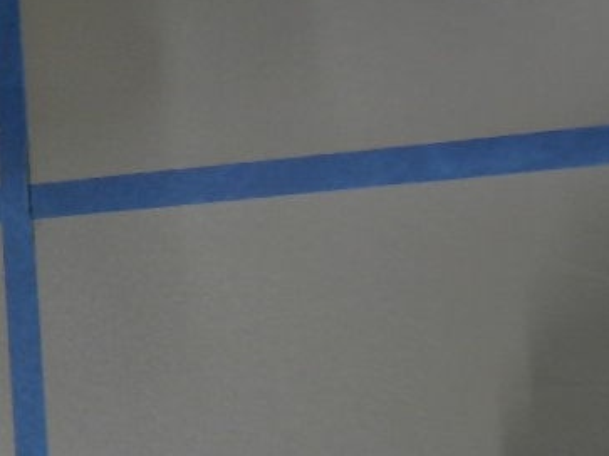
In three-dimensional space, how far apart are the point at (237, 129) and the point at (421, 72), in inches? 2.0 in
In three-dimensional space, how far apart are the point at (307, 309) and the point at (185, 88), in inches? 2.7 in
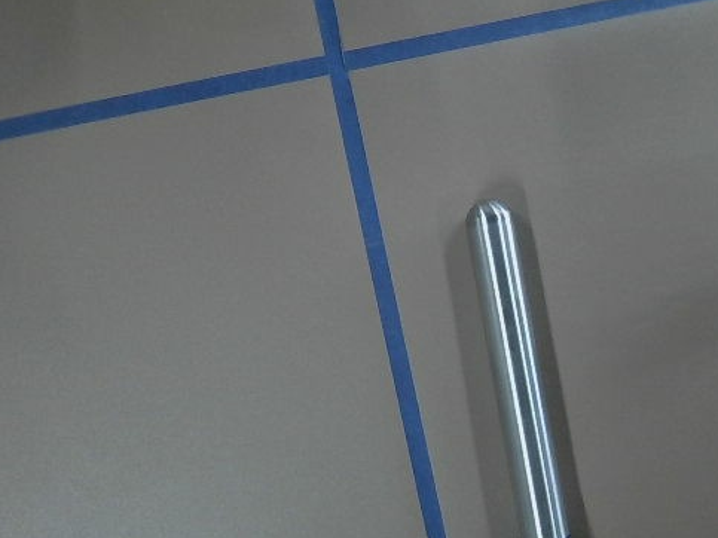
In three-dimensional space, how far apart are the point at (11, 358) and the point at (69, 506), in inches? 3.2 in
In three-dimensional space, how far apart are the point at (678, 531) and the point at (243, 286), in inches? 10.5 in
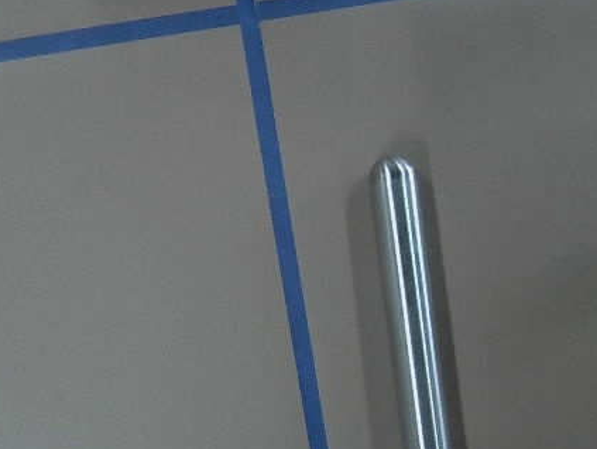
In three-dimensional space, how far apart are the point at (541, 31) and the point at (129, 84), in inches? 8.5 in
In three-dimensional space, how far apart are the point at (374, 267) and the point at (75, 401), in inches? 6.8 in
